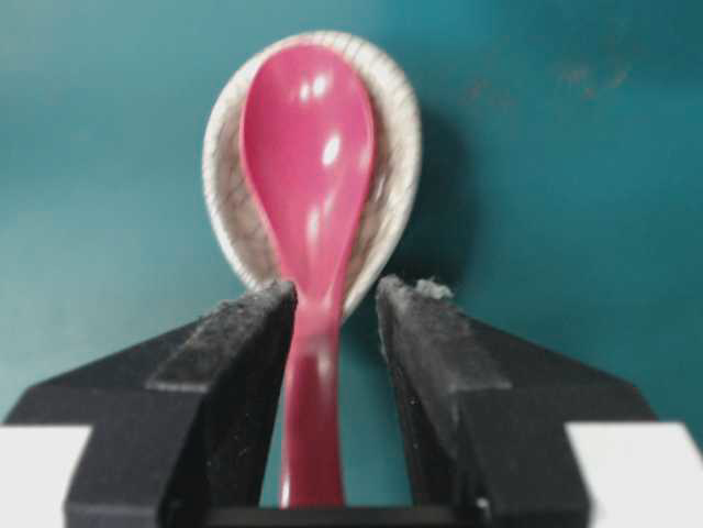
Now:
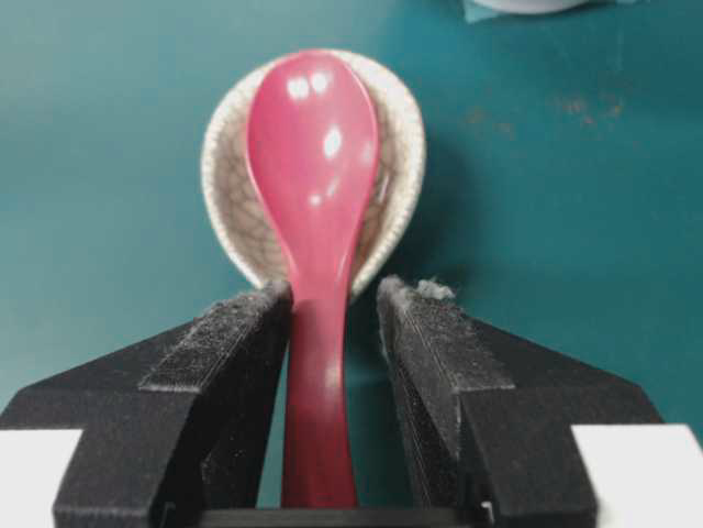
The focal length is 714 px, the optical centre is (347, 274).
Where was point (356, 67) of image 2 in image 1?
[351, 56]
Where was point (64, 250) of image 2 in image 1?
[79, 242]
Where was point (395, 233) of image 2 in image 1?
[393, 236]
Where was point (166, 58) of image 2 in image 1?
[162, 27]
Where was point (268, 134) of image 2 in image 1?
[265, 133]
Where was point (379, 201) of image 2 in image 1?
[376, 198]
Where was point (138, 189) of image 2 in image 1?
[145, 176]
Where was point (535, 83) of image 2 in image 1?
[537, 49]
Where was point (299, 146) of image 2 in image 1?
[296, 145]
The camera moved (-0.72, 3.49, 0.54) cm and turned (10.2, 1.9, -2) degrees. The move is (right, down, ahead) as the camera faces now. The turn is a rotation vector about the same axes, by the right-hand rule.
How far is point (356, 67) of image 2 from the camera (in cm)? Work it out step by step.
Same point in image 1: (351, 56)
Lens distortion: small
With the camera's turn undone = (351, 56) rotated by (-10.2, -1.9, 2) degrees = (333, 189)
Shift in y = 189 − 67 = 122 px
Pixels from centre = 189 − 274 = -85 px
Depth = (focal length × move down − pixels from centre × move ahead) / shift = (714 × 3.49 − (-85) × 0.54) / 122 = (2491.86 − (-45.9)) / 122 = 2537.76 / 122 = 20.8 cm
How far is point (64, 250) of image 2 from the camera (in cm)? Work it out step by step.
Same point in image 1: (79, 242)
Lens distortion: small
With the camera's turn undone = (79, 242) rotated by (-10.2, -1.9, 2) degrees = (49, 360)
Shift in y = 360 − 250 = 110 px
Pixels from centre = 360 − 274 = 86 px
Depth = (focal length × move down − pixels from centre × move ahead) / shift = (714 × 3.49 − 86 × 0.54) / 110 = (2491.86 − 46.44) / 110 = 2445.42 / 110 = 22.2 cm
